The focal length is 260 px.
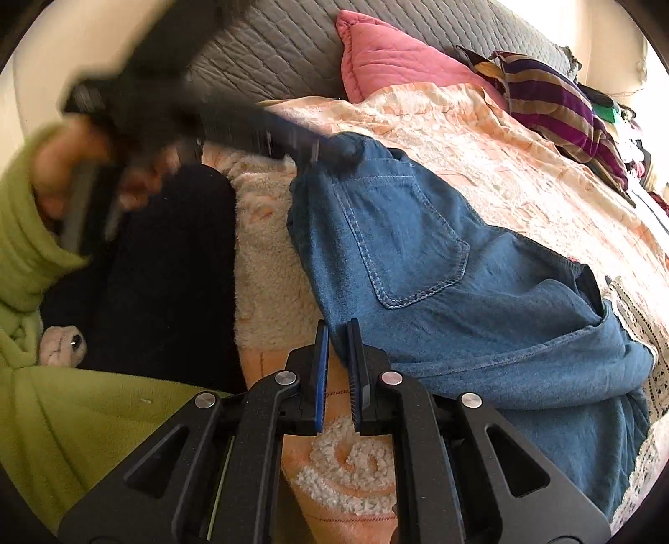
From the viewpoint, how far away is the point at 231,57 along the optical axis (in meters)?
0.428

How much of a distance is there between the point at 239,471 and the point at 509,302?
166 millimetres

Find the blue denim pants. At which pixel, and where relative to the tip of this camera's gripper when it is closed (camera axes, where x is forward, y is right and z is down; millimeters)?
(439, 272), offset (38, 72, -33)

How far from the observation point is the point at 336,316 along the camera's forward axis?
136mm

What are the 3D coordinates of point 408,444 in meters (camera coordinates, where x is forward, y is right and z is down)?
(0.048, 0.017, 0.041)

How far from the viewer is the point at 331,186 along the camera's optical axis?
6.99 inches

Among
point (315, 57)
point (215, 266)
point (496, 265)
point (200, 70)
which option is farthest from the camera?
point (315, 57)

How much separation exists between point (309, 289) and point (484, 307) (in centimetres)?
11.7

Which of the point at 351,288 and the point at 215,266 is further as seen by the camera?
the point at 215,266

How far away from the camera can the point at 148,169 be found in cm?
11.2

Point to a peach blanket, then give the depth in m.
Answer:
(481, 138), 0.436 m

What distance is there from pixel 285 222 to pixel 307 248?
0.207ft

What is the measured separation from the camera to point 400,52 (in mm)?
453

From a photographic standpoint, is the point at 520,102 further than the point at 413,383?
Yes

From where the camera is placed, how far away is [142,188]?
11.9 centimetres

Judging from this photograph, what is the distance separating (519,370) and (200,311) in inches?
8.89

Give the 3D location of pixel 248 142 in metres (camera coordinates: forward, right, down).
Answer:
(0.095, -0.036, -0.052)

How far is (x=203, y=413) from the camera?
5.7 cm

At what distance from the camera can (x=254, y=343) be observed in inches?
6.65

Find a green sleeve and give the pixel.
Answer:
[29,251]
